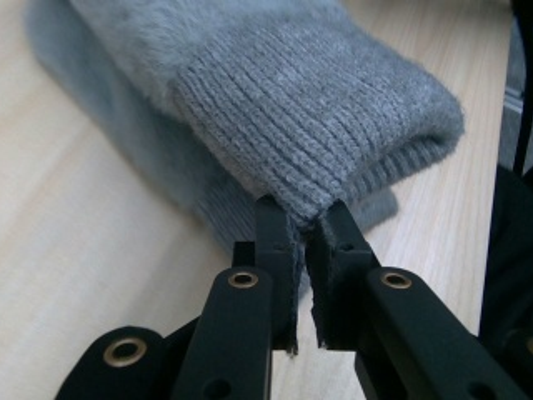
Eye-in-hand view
check: width of the ribbed cuff < 2 inches? Answer yes or no. Answer: No.
